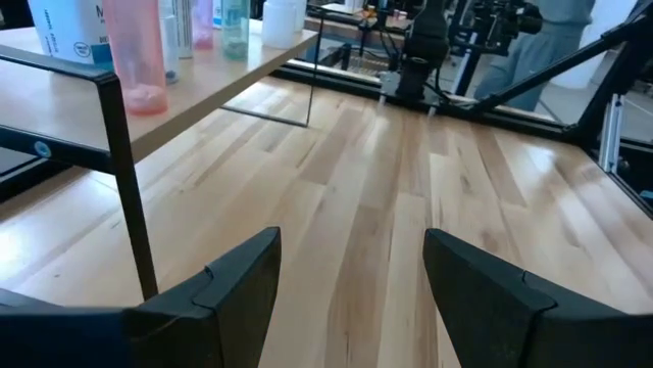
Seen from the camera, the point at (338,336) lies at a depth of 9.8 inches.
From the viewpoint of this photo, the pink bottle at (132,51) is 6.3 inches away.
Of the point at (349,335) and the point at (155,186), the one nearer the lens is the point at (349,335).
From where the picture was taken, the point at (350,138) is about 21.2 inches away.
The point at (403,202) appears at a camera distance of 16.0 inches.
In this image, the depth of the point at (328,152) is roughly 19.1 inches.
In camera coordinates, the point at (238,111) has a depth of 22.0 inches.
